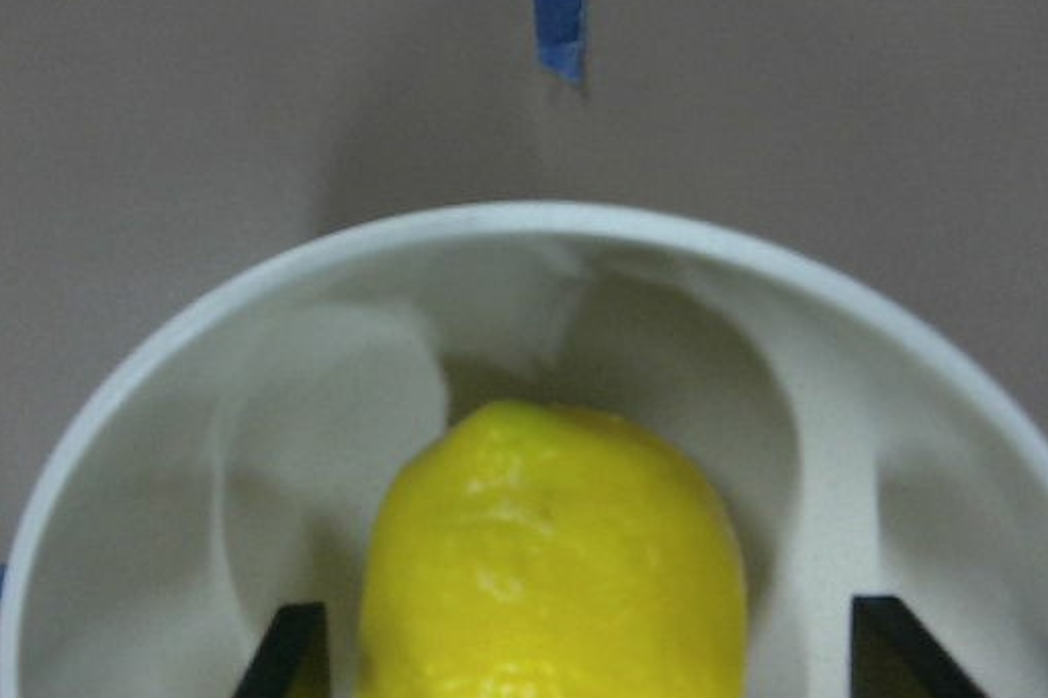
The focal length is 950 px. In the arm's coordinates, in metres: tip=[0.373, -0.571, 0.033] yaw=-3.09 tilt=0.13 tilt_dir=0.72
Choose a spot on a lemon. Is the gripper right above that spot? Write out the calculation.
Lemon: pixel (553, 623)
Going straight down, the gripper lands at: (583, 629)
Offset right in the picture ≈ -0.003 m
Offset up in the picture ≈ 0.016 m
Picture right, in the arm's axes = (cos(yaw), sin(yaw)) = (cos(-3.09), sin(-3.09)) = (-0.999, -0.052)
Picture up, in the arm's axes = (-sin(yaw), cos(yaw)) = (0.052, -0.999)
Move = offset right × picture right + offset up × picture up = -0.003 × (-0.999, -0.052) + 0.016 × (0.052, -0.999) = (0.004, -0.016) m
Goal = tip + move = (0.373, -0.571) + (0.004, -0.016) = (0.377, -0.587) m
Length of the move = √(0.004² + (-0.016)²) = 0.016 m
Lined up (within 0.02 m)? 0.016 < 0.02, so yes
